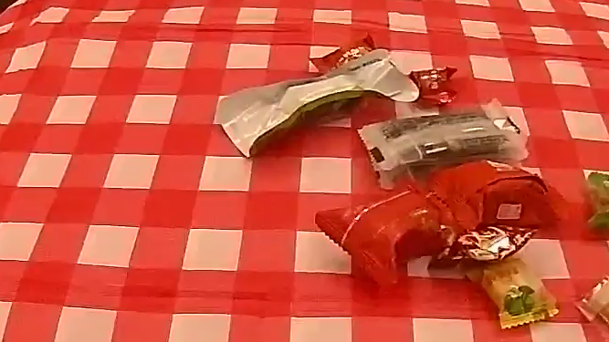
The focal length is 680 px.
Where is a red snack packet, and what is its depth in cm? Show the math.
Pixel: (399, 228)
Edges: (348, 253), (431, 198)
Apparent size = sqrt((431 - 348)^2 + (253 - 198)^2) = 100 px
Actual size ≈ 4.8 cm
Depth = focal length * actual size / apparent size = 680 * 4.8 / 100 = 32.6 cm
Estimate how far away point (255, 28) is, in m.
0.452
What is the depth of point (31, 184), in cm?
34.4
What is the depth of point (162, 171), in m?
0.360
